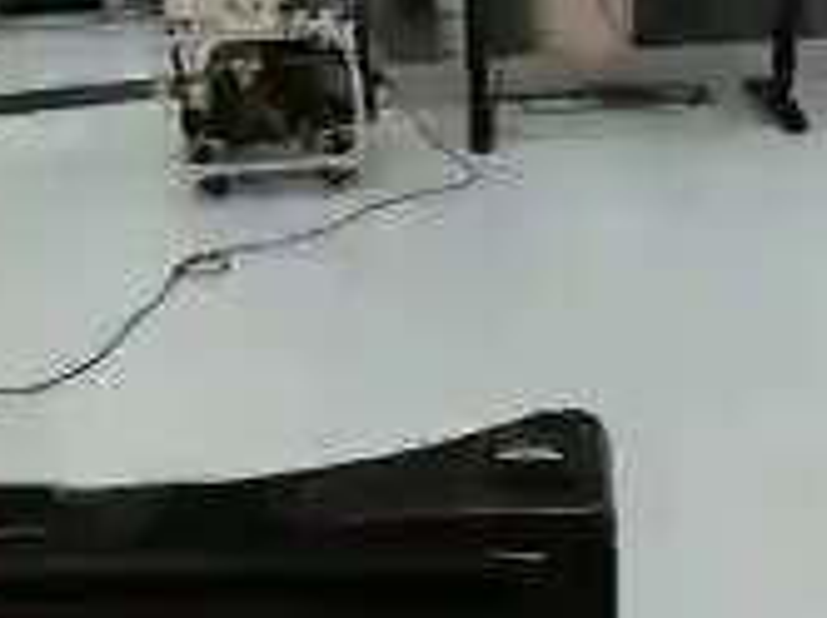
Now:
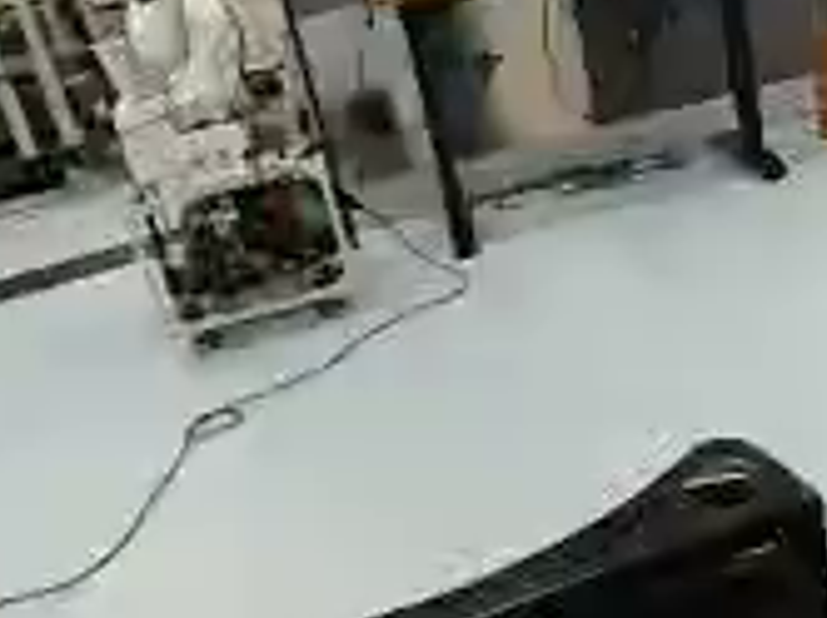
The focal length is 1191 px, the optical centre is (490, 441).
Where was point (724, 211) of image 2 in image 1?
[743, 155]
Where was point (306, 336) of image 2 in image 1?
[308, 199]
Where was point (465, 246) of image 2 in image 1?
[481, 141]
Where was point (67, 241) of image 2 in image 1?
[91, 66]
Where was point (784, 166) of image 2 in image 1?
[807, 122]
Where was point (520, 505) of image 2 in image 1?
[476, 392]
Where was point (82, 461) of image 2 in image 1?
[67, 278]
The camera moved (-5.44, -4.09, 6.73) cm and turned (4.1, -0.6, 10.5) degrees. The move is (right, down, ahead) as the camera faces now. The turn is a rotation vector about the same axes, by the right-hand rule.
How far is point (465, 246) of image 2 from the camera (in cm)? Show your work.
In image 1: (481, 141)
Lens distortion: small
With the camera's turn undone = (481, 141) rotated by (-4.1, 0.6, -10.5) degrees = (447, 235)
Parallax in x = 447 - 465 = -18 px
Pixels from centre = 447 - 490 = -43 px
Depth = (focal length * move right - pixels from centre * move ahead) / parallax = (1191 * (-5.44) - (-43) * 6.73) / (-18) = (-6479.04 - (-289.39)) / (-18) = -6189.65 / (-18) = 343.9 cm
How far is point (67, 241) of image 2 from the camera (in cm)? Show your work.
In image 1: (91, 66)
Lens distortion: small
With the camera's turn undone = (91, 66) rotated by (-4.1, 0.6, -10.5) degrees = (59, 234)
Parallax in x = 59 - 67 = -8 px, too small to triangulate
Estimated depth: about 460.8 cm
